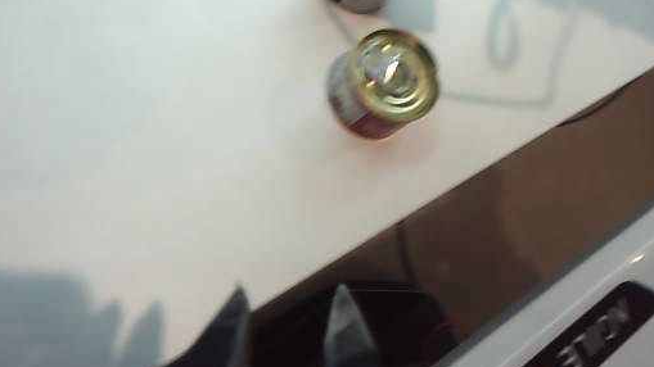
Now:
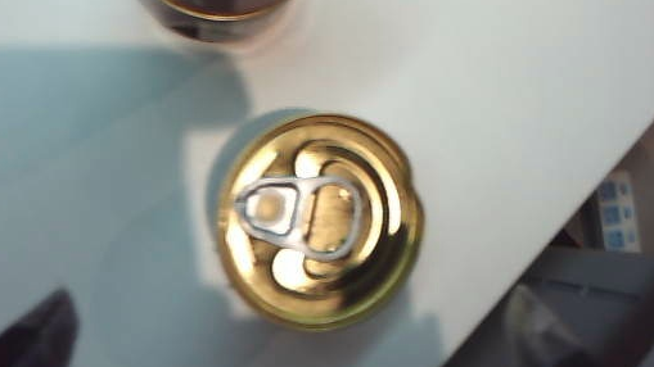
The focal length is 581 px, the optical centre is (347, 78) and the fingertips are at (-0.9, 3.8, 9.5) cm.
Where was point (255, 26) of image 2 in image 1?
[371, 0]
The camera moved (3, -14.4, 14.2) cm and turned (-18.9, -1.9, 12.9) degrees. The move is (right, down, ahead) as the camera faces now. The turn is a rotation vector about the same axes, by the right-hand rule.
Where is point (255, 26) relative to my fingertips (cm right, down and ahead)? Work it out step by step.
In image 1: (371, 0)
Lens distortion: small
Corrected for the turn = (371, 0) rotated by (18.9, 1.9, -12.9) degrees = (351, -217)
Parallax in y = -217 - 26 = -243 px
Pixels from centre = -217 - 78 = -295 px
Depth = (focal length * move down - pixels from centre * move ahead) / parallax = (581 * (-14.4) - (-295) * 14.2) / (-243) = (-8366.4 - (-4189)) / (-243) = -4177.4 / (-243) = 17.2 cm
Right of the camera = (x - centre x) * depth / focal length = (255 - 347) * 17.2 / 581 = -2.7 cm
Down from the camera = (y - centre y) * depth / focal length = (26 - 78) * 17.2 / 581 = -1.5 cm
From the fingertips = (right, down, depth) - fingertips = (-2.7, -1.5, 17.2) - (-0.9, 3.8, 9.5) = (-1.8, -5.3, 7.7) cm
Would closing now pinch that exact spot? no
